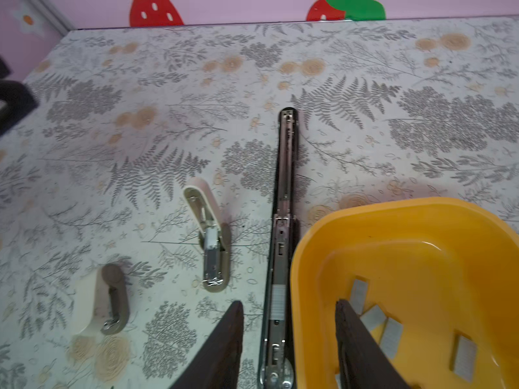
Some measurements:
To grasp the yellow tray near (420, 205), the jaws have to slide right.
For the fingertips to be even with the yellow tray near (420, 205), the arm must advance 8.4 cm.
